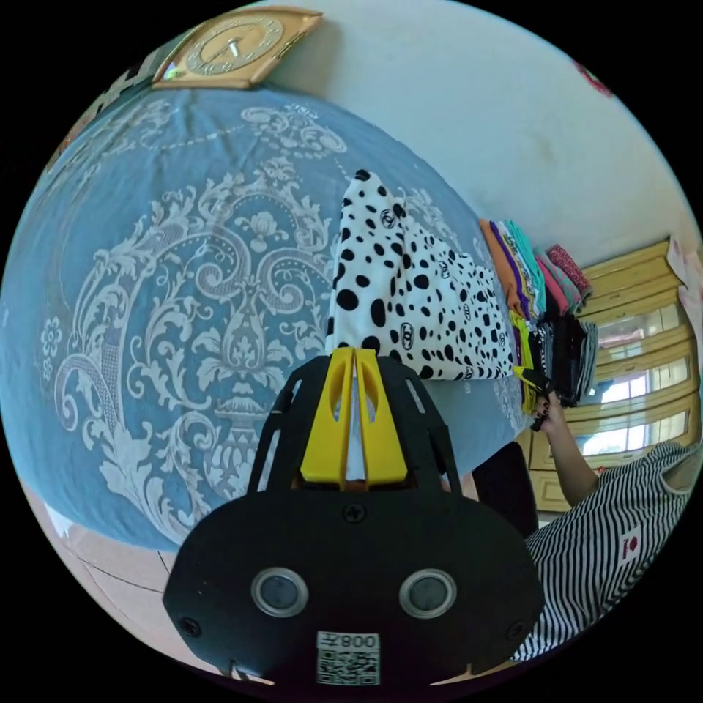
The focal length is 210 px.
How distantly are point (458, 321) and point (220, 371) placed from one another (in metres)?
0.560

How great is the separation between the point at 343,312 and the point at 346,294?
0.105 feet

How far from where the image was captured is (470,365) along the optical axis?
1.655ft

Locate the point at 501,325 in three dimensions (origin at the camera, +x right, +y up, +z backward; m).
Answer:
(0.610, 0.129, -0.707)

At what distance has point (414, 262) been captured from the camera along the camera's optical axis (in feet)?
1.489

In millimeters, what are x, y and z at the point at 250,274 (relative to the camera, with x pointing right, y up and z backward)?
(-143, 114, -253)

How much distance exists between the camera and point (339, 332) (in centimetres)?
29.3

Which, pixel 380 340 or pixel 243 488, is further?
pixel 380 340

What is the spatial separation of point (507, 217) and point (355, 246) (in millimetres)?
1531

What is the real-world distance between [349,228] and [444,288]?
31.0 cm

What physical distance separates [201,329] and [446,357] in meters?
0.469

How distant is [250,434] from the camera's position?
0.219 m

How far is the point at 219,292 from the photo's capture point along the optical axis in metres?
0.226

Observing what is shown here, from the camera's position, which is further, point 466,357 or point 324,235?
point 466,357

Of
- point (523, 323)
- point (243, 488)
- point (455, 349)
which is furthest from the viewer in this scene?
point (523, 323)

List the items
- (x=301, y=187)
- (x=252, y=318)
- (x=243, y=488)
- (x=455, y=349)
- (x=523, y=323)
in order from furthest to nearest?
(x=523, y=323) > (x=455, y=349) > (x=301, y=187) > (x=252, y=318) > (x=243, y=488)

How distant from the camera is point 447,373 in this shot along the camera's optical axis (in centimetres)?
41.7

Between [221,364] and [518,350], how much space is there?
122.7 centimetres

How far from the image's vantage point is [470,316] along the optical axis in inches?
22.71

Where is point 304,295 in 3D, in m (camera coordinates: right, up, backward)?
(-0.072, 0.092, -0.296)

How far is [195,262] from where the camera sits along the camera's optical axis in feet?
0.687

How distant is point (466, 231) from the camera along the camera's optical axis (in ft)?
2.608

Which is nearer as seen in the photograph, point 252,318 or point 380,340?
point 252,318
